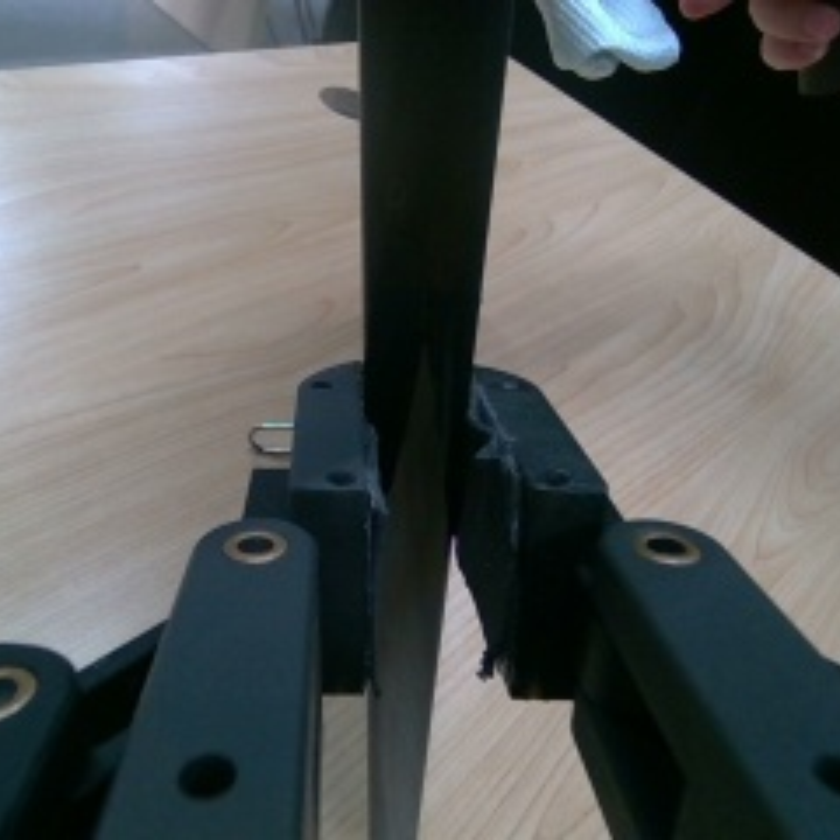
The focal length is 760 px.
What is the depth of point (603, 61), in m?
0.305
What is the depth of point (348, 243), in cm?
42.3
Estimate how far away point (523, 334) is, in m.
0.412
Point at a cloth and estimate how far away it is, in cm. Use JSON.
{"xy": [649, 47], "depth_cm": 30.2}
